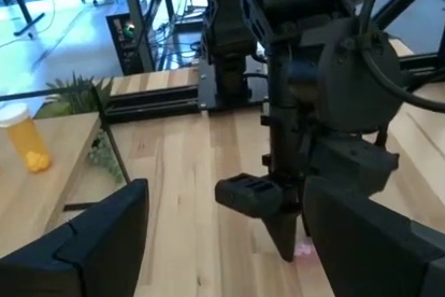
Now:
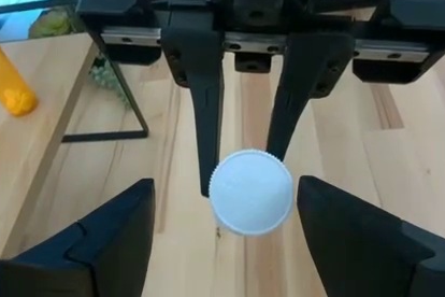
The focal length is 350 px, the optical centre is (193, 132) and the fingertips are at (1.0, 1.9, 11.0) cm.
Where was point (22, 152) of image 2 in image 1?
[38, 200]
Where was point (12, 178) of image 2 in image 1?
[31, 219]
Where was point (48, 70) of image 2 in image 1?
[61, 140]
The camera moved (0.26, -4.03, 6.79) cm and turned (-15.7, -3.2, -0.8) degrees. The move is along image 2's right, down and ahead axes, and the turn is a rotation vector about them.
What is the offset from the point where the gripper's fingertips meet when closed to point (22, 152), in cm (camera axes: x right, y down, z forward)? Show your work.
Match in image 1: (38, 200)
Lens distortion: small
With the camera's turn undone = (38, 200) rotated by (15.7, 3.2, 0.8) degrees = (63, 101)
Disparity in y = 101 - 152 = -51 px
Pixels from centre = 101 - 132 = -31 px
Depth = (focal length * move down - pixels from centre * move ahead) / disparity = (350 * (-4.03) - (-31) * 6.79) / (-51) = (-1410.5 - (-210.49)) / (-51) = -1200.01 / (-51) = 23.5 cm
Right of the camera ~ -11.7 cm
Down from the camera ~ 1.3 cm
From the fingertips = (right, down, depth) - fingertips = (-11.7, 1.3, 23.5) - (1.0, 1.9, 11.0) = (-12.7, -0.6, 12.5) cm
Would the fingertips close on that exact spot? no
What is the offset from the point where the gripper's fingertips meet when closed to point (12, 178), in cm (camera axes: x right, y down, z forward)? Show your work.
Match in image 1: (31, 219)
Lens distortion: small
With the camera's turn undone = (31, 219) rotated by (15.7, 3.2, 0.8) degrees = (58, 118)
Disparity in y = 118 - 178 = -60 px
Pixels from centre = 118 - 132 = -14 px
Depth = (focal length * move down - pixels from centre * move ahead) / disparity = (350 * (-4.03) - (-14) * 6.79) / (-60) = (-1410.5 - (-95.06)) / (-60) = -1315.44 / (-60) = 21.9 cm
Right of the camera = (x - centre x) * depth / focal length = (12 - 193) * 21.9 / 350 = -11.3 cm
Down from the camera = (y - centre y) * depth / focal length = (178 - 132) * 21.9 / 350 = 2.9 cm
From the fingertips = (right, down, depth) - fingertips = (-11.3, 2.9, 21.9) - (1.0, 1.9, 11.0) = (-12.3, 1.0, 10.9) cm
Would the fingertips close on that exact spot? no
